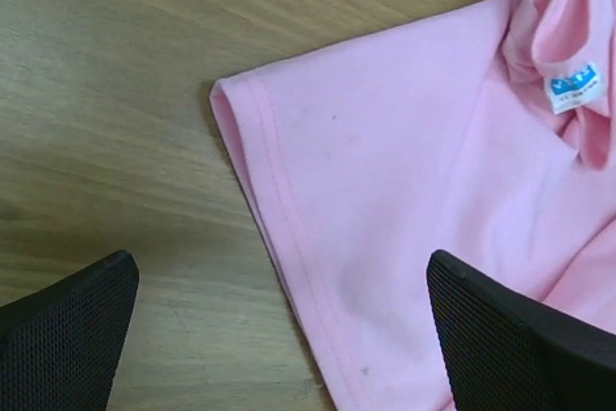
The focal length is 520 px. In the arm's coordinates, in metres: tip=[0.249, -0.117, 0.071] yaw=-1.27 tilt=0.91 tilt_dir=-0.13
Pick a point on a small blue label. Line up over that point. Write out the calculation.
Small blue label: pixel (574, 84)
Spot straight below the gripper: (213, 238)
Error right in the image ~ 0.164 m
Error up in the image ~ 0.065 m
Image right, in the arm's axes = (cos(yaw), sin(yaw)) = (cos(-1.27), sin(-1.27)) = (0.296, -0.955)
Image up, in the arm's axes = (-sin(yaw), cos(yaw)) = (0.955, 0.296)
Move = error right * image right + error up * image up = 0.164 * (0.296, -0.955) + 0.065 * (0.955, 0.296) = (0.111, -0.137) m
Target = tip + move = (0.249, -0.117) + (0.111, -0.137) = (0.360, -0.254) m
Length of the move = sqrt(0.111**2 + (-0.137)**2) = 0.176 m
Lined up to begin with (within 0.02 m)? 0.176 >= 0.02, so no
